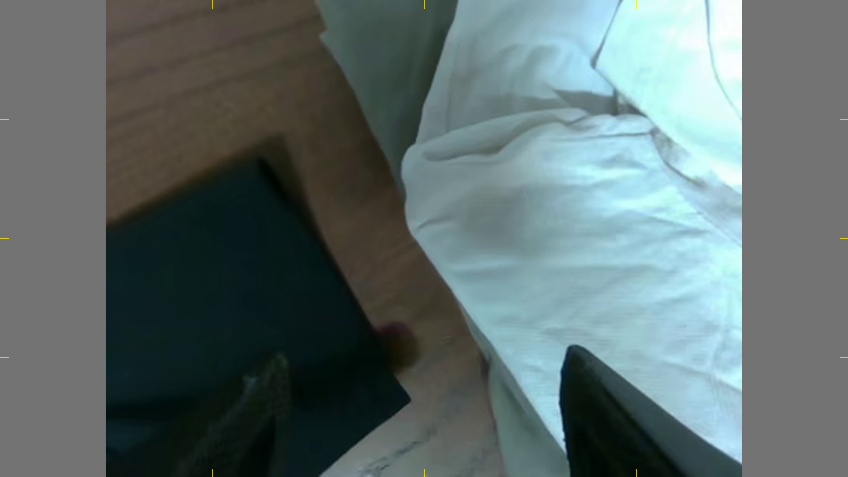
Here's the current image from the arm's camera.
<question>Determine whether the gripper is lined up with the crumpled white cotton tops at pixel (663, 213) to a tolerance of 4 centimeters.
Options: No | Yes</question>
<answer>No</answer>
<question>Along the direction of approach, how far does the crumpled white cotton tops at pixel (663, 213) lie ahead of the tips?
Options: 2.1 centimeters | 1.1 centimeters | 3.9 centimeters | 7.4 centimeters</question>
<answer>7.4 centimeters</answer>
